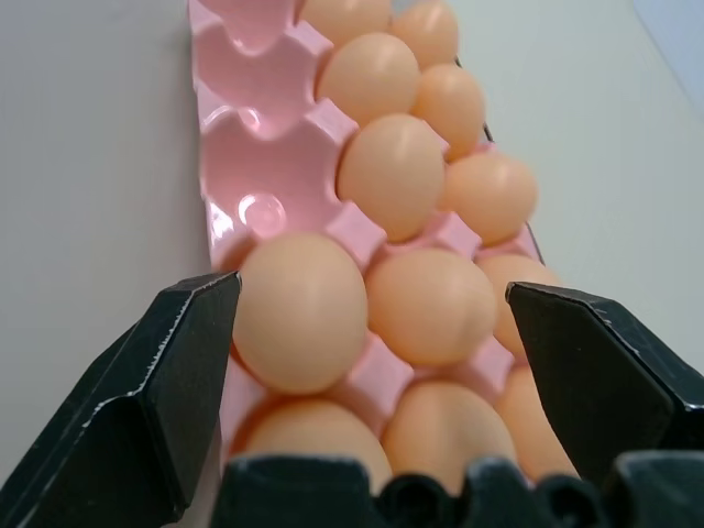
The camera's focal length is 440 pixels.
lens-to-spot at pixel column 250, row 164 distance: 14.7 centimeters
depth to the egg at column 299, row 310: 11.1 centimeters
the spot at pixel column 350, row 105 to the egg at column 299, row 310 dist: 9.0 centimeters
